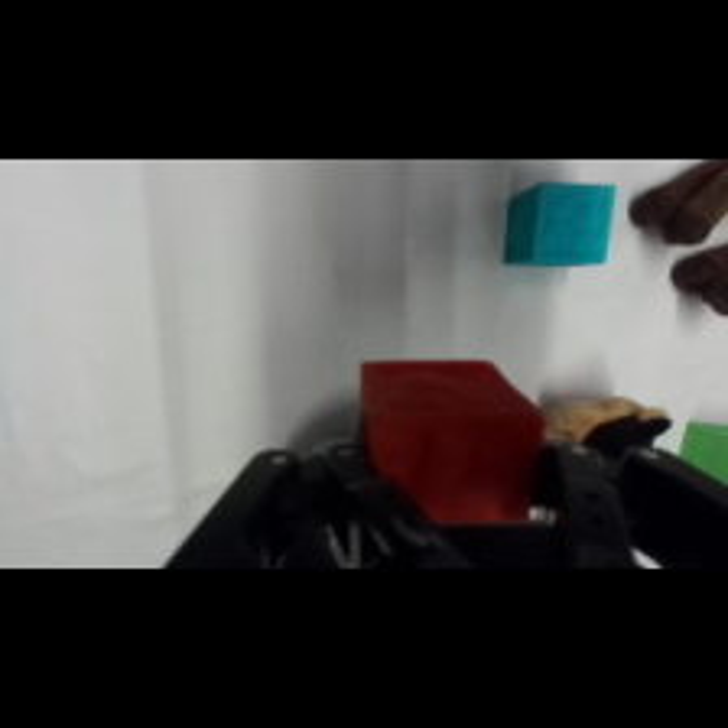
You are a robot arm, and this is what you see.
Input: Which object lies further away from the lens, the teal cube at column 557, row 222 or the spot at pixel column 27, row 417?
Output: The spot at pixel column 27, row 417.
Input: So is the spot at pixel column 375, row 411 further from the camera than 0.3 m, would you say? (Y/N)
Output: N.
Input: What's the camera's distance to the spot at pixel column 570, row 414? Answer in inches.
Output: 12.5 in.
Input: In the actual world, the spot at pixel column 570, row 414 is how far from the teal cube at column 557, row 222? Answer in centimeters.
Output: 14.9 cm.
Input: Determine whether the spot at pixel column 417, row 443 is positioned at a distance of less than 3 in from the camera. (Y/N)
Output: N.
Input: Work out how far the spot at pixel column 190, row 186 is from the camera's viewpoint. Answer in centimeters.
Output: 30.9 cm.
